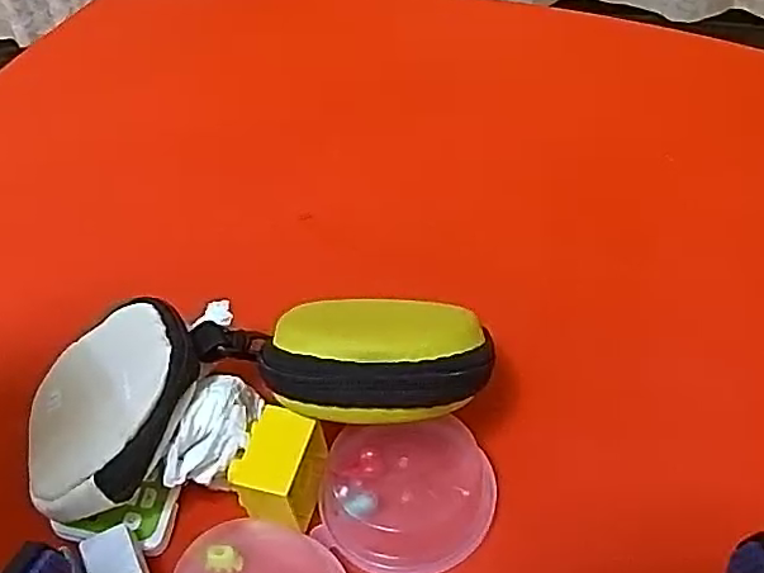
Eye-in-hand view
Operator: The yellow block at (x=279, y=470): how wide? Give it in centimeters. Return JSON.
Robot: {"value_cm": 2.7}
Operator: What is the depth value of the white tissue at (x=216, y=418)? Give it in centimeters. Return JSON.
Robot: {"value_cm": 25.6}
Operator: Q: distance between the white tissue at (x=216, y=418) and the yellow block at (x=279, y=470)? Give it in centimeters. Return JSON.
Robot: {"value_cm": 3.1}
